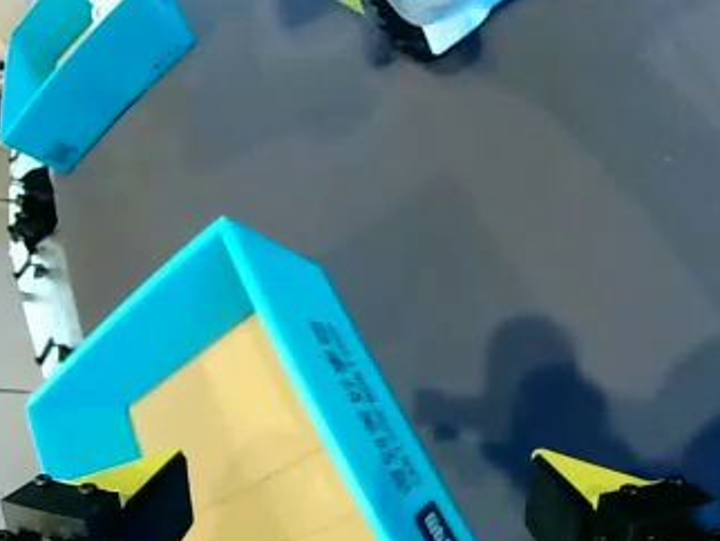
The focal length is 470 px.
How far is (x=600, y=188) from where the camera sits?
0.36 meters

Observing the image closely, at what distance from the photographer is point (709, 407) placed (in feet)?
0.94

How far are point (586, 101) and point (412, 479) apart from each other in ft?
1.17

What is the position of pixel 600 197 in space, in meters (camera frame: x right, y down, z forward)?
(0.202, -0.062, 0.359)

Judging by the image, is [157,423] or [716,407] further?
[157,423]

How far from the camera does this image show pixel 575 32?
0.40 m

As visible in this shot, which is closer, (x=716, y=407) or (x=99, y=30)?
(x=716, y=407)

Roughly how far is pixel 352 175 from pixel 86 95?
428 millimetres

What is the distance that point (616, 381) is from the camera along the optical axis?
32.4cm

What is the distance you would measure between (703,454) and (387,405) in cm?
26.5

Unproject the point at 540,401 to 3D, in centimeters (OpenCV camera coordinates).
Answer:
(14.1, 10.2, 34.3)

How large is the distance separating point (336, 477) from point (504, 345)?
0.18 meters

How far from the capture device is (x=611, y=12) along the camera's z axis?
1.272 feet

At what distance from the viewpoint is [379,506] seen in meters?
0.24

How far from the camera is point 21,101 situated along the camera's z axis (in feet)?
2.01

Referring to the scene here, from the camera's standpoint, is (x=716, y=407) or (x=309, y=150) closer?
(x=716, y=407)

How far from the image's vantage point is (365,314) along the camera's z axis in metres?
0.41
